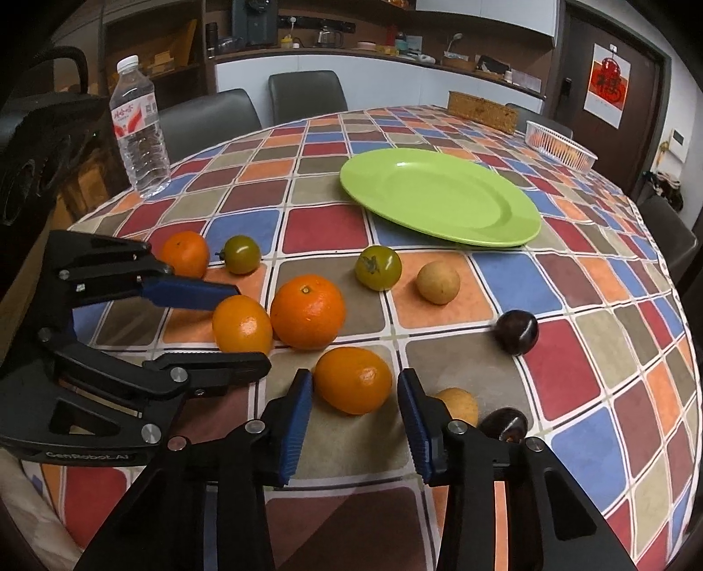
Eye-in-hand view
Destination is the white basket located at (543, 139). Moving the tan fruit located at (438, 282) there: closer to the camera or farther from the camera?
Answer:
Farther
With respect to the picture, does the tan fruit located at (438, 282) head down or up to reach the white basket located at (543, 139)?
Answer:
Up
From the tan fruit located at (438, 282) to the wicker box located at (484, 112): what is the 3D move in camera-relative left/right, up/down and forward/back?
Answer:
Right: 387 mm; up: 633 mm; forward: 518 mm
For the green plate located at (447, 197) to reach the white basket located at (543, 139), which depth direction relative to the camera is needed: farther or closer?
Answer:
Farther
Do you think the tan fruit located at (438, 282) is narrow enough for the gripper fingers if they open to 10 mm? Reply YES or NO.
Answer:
NO
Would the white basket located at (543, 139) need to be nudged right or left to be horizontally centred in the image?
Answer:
Left
